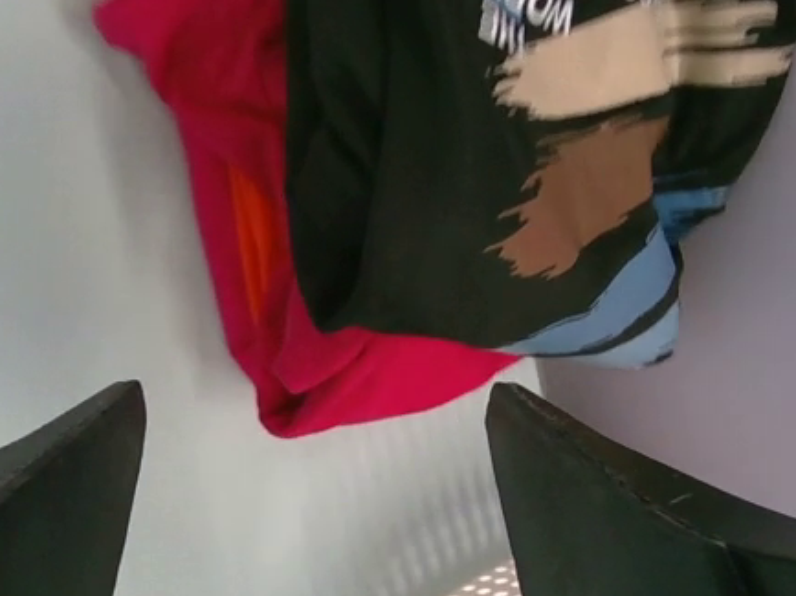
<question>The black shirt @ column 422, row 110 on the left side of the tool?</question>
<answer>No</answer>
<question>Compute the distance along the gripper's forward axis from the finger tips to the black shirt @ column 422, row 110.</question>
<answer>Roughly 0.104 metres</answer>
